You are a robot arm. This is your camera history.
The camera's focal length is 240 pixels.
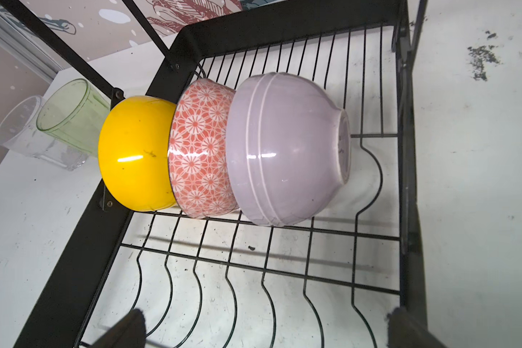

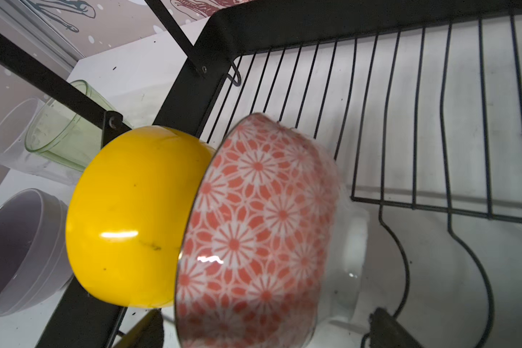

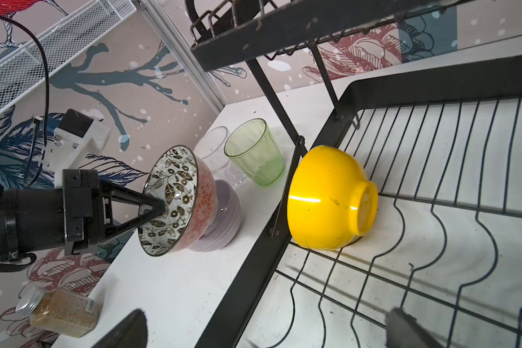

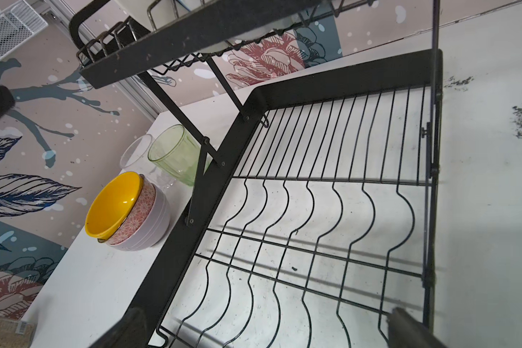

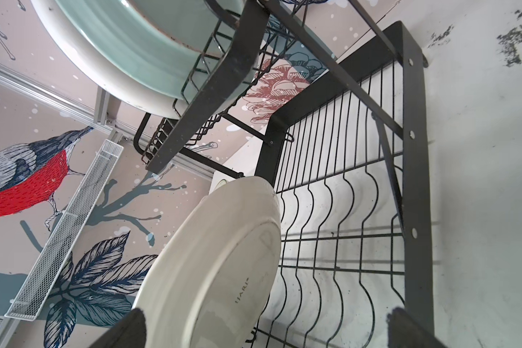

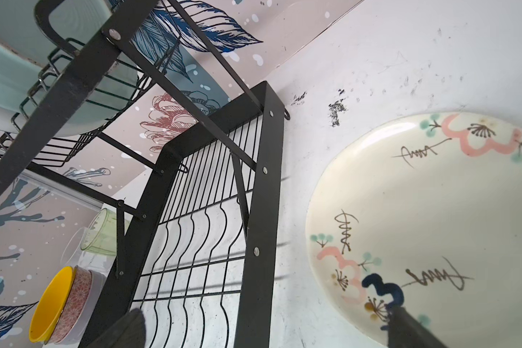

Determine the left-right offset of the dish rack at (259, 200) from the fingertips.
Left: 5 millimeters.
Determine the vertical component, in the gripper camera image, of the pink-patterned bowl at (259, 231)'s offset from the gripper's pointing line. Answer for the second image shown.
Up: 39 millimeters.
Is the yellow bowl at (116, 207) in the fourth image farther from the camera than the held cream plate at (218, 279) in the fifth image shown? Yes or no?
Yes.
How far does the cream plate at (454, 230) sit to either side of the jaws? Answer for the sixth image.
Right: 149 millimeters.
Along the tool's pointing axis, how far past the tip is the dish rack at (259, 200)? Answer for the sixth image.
About 167 millimeters.
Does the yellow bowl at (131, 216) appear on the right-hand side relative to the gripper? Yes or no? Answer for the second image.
No.
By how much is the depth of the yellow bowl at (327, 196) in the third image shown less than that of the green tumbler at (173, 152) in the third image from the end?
184 millimeters.
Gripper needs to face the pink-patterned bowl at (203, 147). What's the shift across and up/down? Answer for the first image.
Left: 43 millimeters / up: 30 millimeters.
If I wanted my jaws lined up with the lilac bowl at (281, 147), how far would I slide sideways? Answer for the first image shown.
Right: 11 millimeters.
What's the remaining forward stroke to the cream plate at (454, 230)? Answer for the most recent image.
About 90 millimeters.
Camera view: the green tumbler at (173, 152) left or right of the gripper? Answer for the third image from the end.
Left.
